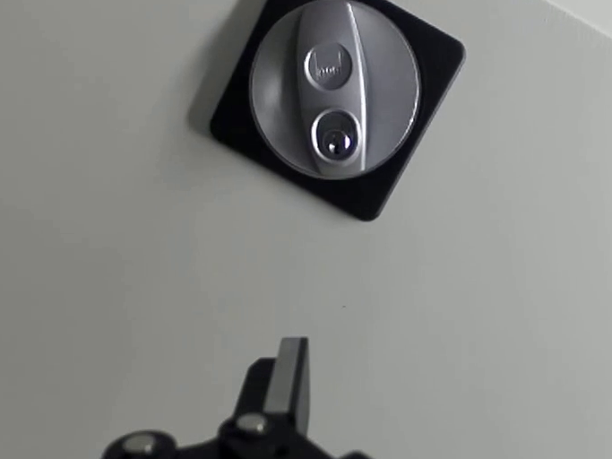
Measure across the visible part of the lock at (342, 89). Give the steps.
True size ≈ 8.1 cm
Edge pixels: (250, 89), (420, 89)
Apparent size = 420 − 250 = 170 px
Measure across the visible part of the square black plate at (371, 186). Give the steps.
True size ≈ 9.4 cm
Edge pixels: (248, 41), (421, 136)
Apparent size = √((421 − 248)² + (136 − 41)²) = 197 px
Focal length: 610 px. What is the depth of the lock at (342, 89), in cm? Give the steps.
Depth = focal length × true size ÷ apparent size = 610 × 8.1 ÷ 170 = 29.1 cm
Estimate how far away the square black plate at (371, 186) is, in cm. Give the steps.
Depth = focal length × true size ÷ apparent size = 610 × 9.4 ÷ 197 = 29.1 cm
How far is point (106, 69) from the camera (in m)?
0.300
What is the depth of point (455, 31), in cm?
28.9
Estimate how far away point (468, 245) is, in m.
0.306
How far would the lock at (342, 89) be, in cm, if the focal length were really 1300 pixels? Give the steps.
Depth = focal length × true size ÷ apparent size = 1300 × 8.1 ÷ 170 = 61.9 cm
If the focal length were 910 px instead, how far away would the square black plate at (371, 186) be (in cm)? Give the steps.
Depth = focal length × true size ÷ apparent size = 910 × 9.4 ÷ 197 = 43.4 cm
